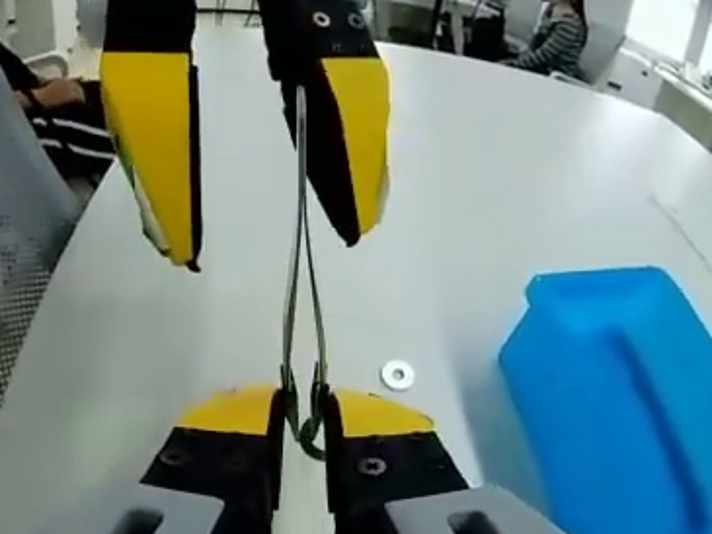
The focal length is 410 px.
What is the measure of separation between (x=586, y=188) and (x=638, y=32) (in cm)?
528.3

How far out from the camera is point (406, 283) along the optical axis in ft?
0.779

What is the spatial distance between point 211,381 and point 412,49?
2.248ft

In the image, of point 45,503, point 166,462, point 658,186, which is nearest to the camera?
point 166,462

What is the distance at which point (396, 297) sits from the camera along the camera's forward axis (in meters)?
0.228

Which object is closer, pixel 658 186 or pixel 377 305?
pixel 377 305

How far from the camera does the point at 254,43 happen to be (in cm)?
54.1

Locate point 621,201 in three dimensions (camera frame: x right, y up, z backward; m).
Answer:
(0.293, 0.059, -0.381)

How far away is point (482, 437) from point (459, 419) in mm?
15

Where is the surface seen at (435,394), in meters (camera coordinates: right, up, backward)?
(0.039, -0.061, -0.188)

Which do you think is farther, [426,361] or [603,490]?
[426,361]

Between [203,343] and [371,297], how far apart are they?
0.092 metres

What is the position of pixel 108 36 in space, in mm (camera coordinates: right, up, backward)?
(-55, 50, -69)

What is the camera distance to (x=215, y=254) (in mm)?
223

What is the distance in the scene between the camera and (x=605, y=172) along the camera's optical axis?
0.432 metres

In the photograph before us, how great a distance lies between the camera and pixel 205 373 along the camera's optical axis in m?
0.170

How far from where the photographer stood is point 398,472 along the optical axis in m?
0.074

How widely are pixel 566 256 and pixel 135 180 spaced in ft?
0.975

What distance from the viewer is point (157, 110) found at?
0.074 meters

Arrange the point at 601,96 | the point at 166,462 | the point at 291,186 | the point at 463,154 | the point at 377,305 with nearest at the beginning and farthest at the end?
the point at 166,462
the point at 377,305
the point at 291,186
the point at 463,154
the point at 601,96

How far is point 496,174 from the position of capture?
14.13 inches

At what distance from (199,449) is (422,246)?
0.687ft

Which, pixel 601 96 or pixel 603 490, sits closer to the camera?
pixel 603 490
